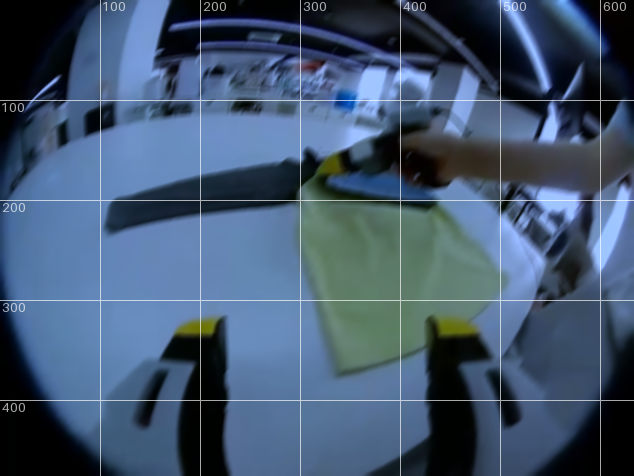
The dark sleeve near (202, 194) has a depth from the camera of 277 millimeters.
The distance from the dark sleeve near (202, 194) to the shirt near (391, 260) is 290 millimeters.
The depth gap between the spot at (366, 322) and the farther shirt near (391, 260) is 76 millimeters.
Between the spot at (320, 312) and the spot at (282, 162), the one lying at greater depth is the spot at (282, 162).
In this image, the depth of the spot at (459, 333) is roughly 83 millimeters.
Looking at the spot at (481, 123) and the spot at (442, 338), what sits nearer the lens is the spot at (442, 338).
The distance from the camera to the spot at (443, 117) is 3354 millimeters.
